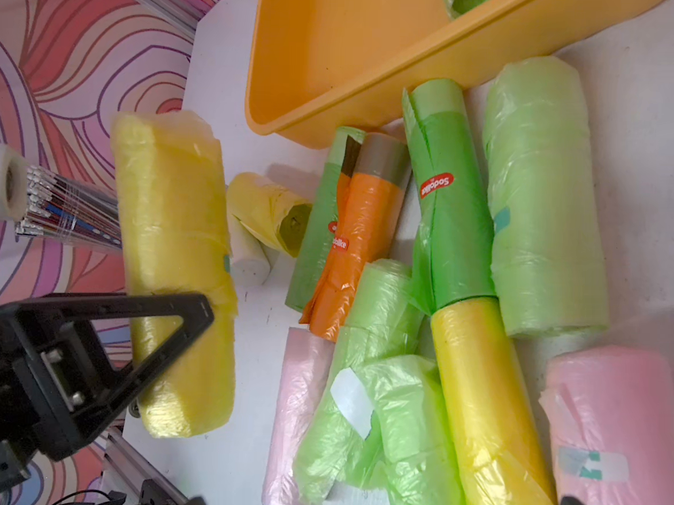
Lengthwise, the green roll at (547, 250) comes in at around 5.4 inches.
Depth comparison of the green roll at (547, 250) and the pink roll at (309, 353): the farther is the pink roll.
